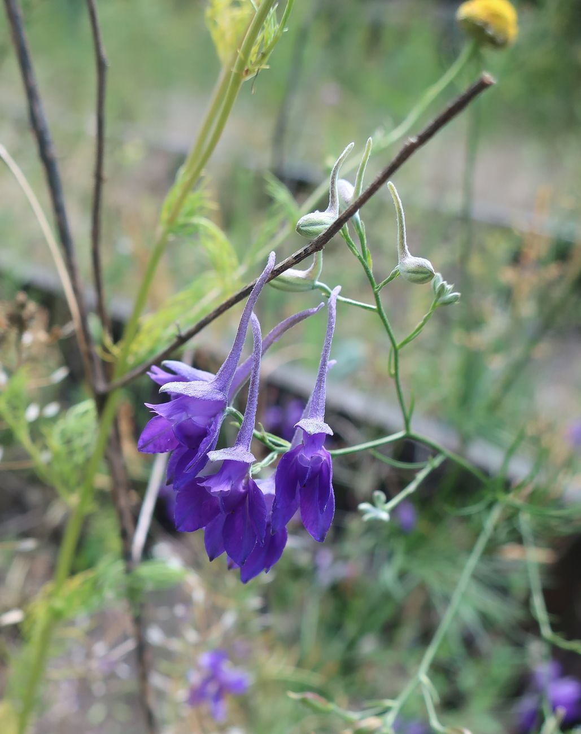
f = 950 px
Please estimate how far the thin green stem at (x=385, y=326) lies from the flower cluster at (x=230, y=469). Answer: about 32mm
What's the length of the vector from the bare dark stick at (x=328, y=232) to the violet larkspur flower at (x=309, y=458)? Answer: about 29mm
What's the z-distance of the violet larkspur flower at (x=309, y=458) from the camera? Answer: about 122mm
